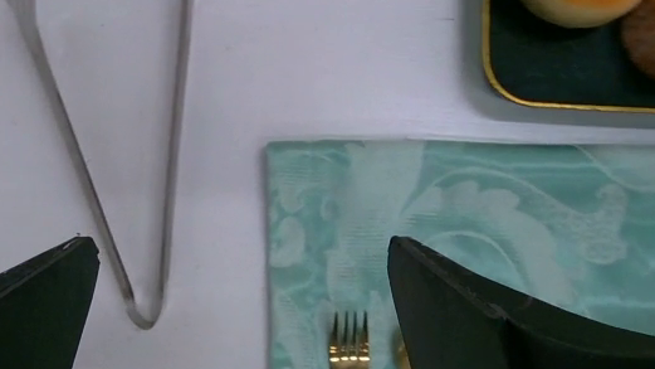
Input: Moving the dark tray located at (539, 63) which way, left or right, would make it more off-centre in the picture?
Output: Right
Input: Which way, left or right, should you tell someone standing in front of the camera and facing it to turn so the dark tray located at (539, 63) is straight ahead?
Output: Left
